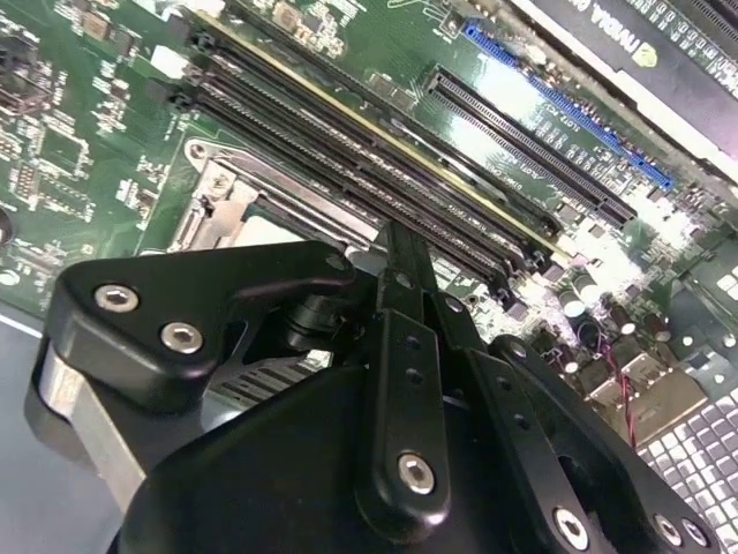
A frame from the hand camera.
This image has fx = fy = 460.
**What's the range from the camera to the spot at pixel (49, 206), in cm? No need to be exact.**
19 cm

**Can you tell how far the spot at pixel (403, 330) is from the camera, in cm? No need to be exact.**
10 cm

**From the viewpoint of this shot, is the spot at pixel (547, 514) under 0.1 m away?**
Yes

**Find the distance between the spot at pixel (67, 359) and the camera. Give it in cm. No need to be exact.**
7 cm

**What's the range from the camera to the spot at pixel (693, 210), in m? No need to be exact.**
0.17 m

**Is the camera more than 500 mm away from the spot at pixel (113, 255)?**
No

